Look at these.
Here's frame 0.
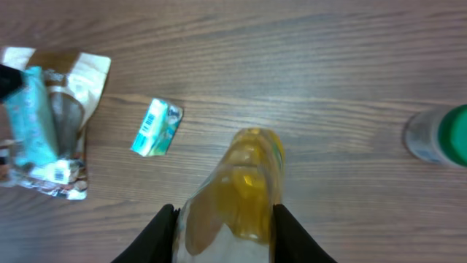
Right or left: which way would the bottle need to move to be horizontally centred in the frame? left
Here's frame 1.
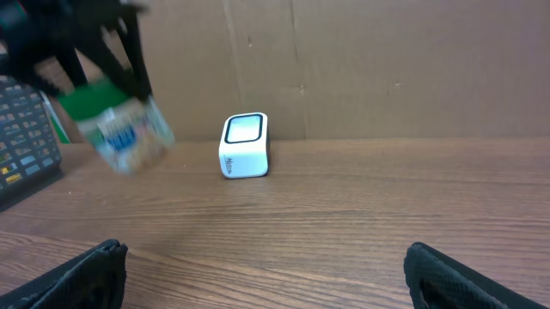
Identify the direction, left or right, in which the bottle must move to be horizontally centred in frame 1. right
